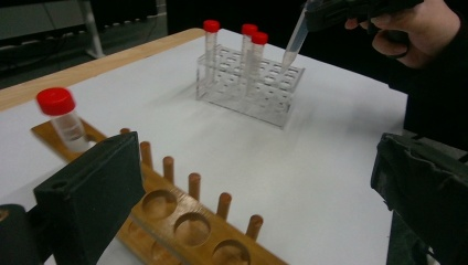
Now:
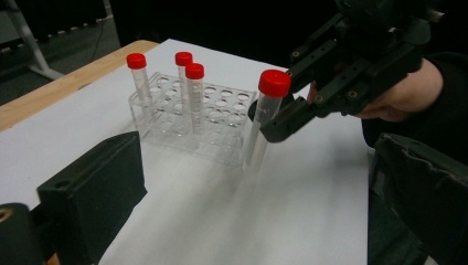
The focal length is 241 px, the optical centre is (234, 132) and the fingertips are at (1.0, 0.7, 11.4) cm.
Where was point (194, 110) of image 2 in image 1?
[252, 74]
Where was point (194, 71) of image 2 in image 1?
[259, 38]
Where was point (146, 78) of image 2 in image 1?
[214, 44]
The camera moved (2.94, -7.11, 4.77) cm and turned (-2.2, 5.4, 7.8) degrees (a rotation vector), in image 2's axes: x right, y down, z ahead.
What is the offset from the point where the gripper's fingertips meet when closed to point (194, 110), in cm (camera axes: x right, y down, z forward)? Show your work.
Match in image 1: (252, 74)
Lens distortion: small
With the camera's turn undone = (252, 74) rotated by (2.2, -5.4, -7.8) degrees = (221, 64)
Parallax in y = 64 − 110 = -46 px
Pixels from centre = 64 − 132 = -68 px
Depth = (focal length × move down − pixels from centre × move ahead) / parallax = (241 × (-7.11) − (-68) × 4.77) / (-46) = (-1713.51 − (-324.36)) / (-46) = -1389.15 / (-46) = 30.2 cm
Right of the camera = (x − centre x) × depth / focal length = (194 − 234) × 30.2 / 241 = -5.0 cm
Down from the camera = (y − centre y) × depth / focal length = (110 − 132) × 30.2 / 241 = -2.8 cm
Offset = (right, down, depth) − fingertips = (-5.0, -2.8, 30.2) − (1.0, 0.7, 11.4) = (-6.0, -3.5, 18.8) cm
Is that point where the fingertips would close? no
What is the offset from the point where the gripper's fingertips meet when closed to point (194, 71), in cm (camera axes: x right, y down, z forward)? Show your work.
Match in image 1: (259, 38)
Lens distortion: small
With the camera's turn undone = (259, 38) rotated by (2.2, -5.4, -7.8) degrees = (223, 26)
Parallax in y = 26 − 71 = -45 px
Pixels from centre = 26 − 132 = -106 px
Depth = (focal length × move down − pixels from centre × move ahead) / parallax = (241 × (-7.11) − (-106) × 4.77) / (-45) = (-1713.51 − (-505.62)) / (-45) = -1207.89 / (-45) = 26.8 cm
Right of the camera = (x − centre x) × depth / focal length = (194 − 234) × 26.8 / 241 = -4.4 cm
Down from the camera = (y − centre y) × depth / focal length = (71 − 132) × 26.8 / 241 = -6.8 cm
Offset = (right, down, depth) − fingertips = (-4.4, -6.8, 26.8) − (1.0, 0.7, 11.4) = (-5.4, -7.5, 15.4) cm
Is that point where the fingertips would close? no
